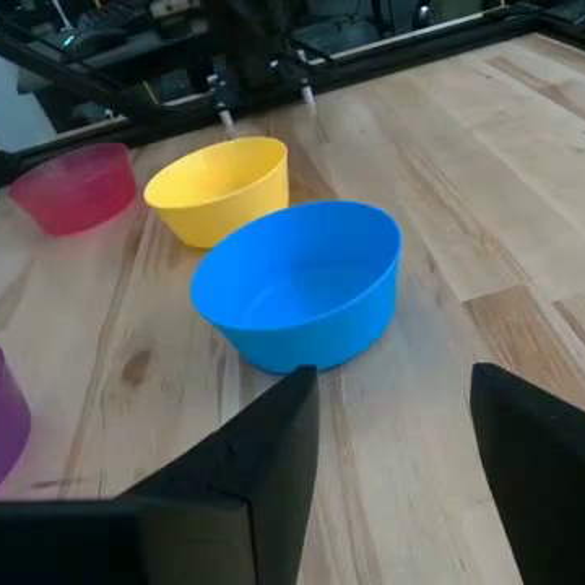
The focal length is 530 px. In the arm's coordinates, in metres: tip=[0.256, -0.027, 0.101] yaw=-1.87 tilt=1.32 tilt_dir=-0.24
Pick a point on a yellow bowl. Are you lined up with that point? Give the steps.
Yellow bowl: pixel (233, 168)
Where the gripper would land if it went straight down: below the picture
Offset right in the picture ≈ -0.132 m
Offset up in the picture ≈ 0.353 m
Picture right, in the arm's axes = (cos(yaw), sin(yaw)) = (cos(-1.87), sin(-1.87)) = (-0.295, -0.956)
Picture up, in the arm's axes = (-sin(yaw), cos(yaw)) = (0.956, -0.295)
Move = offset right × picture right + offset up × picture up = -0.132 × (-0.295, -0.956) + 0.353 × (0.956, -0.295) = (0.376, 0.022) m
Target = tip + move = (0.256, -0.027) + (0.376, 0.022) = (0.632, -0.005) m
Distance to move = √(0.376² + 0.022²) = 0.377 m
Lined up (within 0.02 m)? 0.377 ≥ 0.02, so no
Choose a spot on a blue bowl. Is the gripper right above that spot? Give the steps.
Blue bowl: pixel (294, 283)
Where the gripper would land if it went straight down: below the picture
Offset right in the picture ≈ -0.074 m
Offset up in the picture ≈ 0.210 m
Picture right, in the arm's axes = (cos(yaw), sin(yaw)) = (cos(-1.87), sin(-1.87)) = (-0.295, -0.956)
Picture up, in the arm's axes = (-sin(yaw), cos(yaw)) = (0.956, -0.295)
Move = offset right × picture right + offset up × picture up = -0.074 × (-0.295, -0.956) + 0.210 × (0.956, -0.295) = (0.223, 0.009) m
Target = tip + move = (0.256, -0.027) + (0.223, 0.009) = (0.479, -0.018) m
Distance to move = √(0.223² + 0.009²) = 0.223 m
Lined up (within 0.02 m)? 0.223 ≥ 0.02, so no
